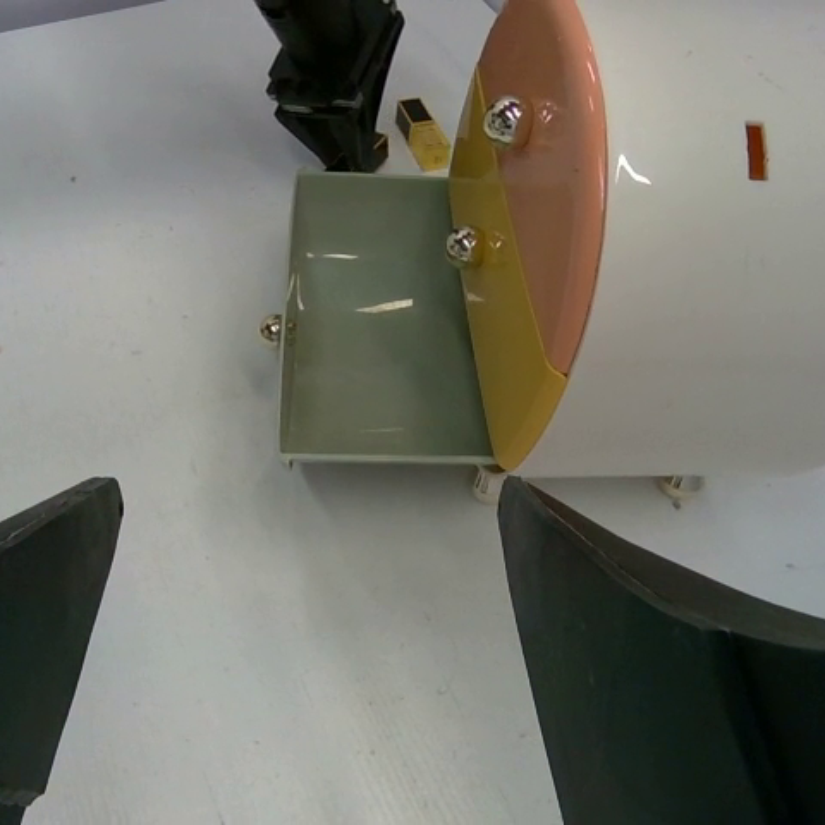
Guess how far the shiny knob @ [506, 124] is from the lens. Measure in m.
about 0.287 meters
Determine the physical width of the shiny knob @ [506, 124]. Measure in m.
about 0.021 meters
